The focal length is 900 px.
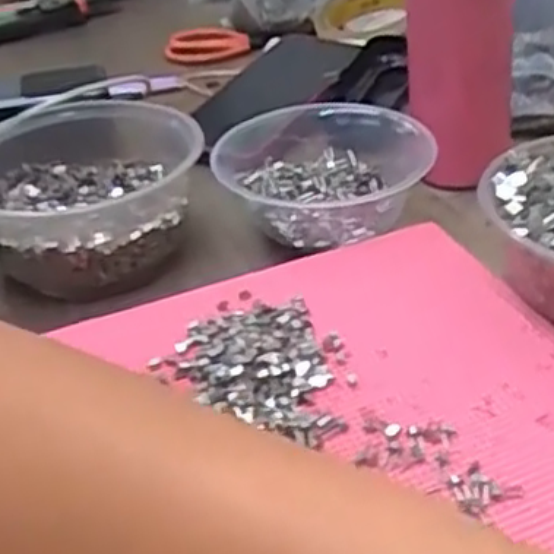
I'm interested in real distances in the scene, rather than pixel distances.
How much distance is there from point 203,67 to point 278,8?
8.8 centimetres

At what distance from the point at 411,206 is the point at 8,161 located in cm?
23.7

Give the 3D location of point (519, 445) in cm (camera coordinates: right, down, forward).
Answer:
(9.6, 6.7, 35.3)

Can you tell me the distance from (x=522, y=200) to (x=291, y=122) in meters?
0.206

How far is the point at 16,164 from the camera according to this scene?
531mm

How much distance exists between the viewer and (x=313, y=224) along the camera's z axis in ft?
1.627

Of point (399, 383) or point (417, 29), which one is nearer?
point (399, 383)

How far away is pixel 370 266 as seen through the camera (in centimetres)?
46.3

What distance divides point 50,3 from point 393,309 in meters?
0.597

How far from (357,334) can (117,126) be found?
0.214 m

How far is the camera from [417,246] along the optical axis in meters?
0.478

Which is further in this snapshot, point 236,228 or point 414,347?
point 236,228

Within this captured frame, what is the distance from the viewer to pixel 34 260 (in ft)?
1.506

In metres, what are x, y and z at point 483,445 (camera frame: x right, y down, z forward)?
(0.082, 0.067, 0.355)

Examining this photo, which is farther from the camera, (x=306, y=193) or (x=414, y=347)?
(x=306, y=193)

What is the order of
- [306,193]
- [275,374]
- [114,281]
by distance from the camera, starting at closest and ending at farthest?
[275,374], [114,281], [306,193]

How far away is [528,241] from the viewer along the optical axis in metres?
0.395

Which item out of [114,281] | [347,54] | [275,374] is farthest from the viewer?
[347,54]

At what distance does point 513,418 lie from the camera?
36.6 cm

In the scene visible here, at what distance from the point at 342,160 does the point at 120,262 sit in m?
0.156

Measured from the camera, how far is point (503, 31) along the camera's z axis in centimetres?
52.0

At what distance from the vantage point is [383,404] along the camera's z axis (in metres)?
0.380

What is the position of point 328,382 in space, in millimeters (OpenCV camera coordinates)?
(22, 45, 389)
